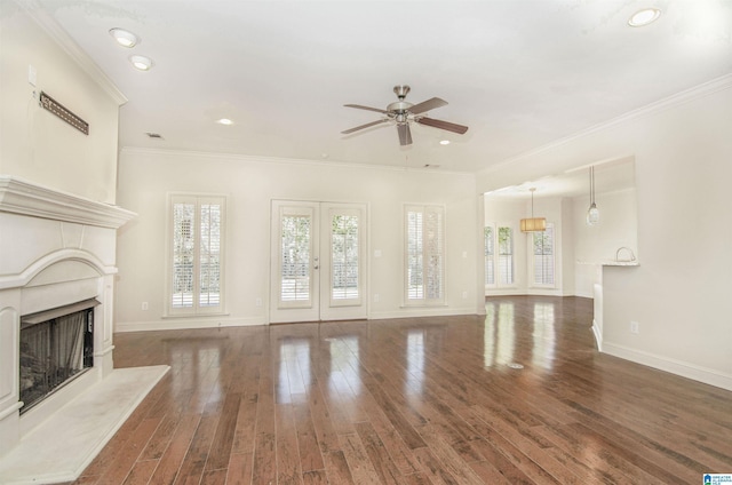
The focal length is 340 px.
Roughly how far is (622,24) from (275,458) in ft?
12.2

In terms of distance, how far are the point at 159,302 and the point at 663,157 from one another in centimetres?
688

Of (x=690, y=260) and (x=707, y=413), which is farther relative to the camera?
(x=690, y=260)

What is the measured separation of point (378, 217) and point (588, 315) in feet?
14.8

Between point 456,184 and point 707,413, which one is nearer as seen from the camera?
point 707,413

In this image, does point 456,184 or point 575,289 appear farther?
point 575,289

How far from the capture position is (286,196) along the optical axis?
5965 millimetres

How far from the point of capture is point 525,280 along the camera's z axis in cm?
983

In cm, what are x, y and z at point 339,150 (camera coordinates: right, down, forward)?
(-43, -146, 545)

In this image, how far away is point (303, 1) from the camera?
7.27 ft

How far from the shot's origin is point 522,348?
172 inches

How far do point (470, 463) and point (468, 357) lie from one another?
2.11 metres

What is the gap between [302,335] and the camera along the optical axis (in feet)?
16.7

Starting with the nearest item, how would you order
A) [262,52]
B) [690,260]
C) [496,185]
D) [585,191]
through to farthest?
[262,52] < [690,260] < [496,185] < [585,191]

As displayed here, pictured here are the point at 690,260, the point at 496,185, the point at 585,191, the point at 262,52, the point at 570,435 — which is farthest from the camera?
the point at 585,191

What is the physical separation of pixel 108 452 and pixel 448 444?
2122 mm

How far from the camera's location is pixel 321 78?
3189mm

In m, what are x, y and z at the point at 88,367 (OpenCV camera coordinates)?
(-2.54, 1.15, 3.14)

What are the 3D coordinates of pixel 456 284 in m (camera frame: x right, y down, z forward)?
(1.81, 0.83, 6.83)

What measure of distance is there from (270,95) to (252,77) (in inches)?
14.8

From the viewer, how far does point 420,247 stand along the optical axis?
21.7 ft

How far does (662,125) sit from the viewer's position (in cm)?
366

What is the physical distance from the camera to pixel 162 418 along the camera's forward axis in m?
2.56
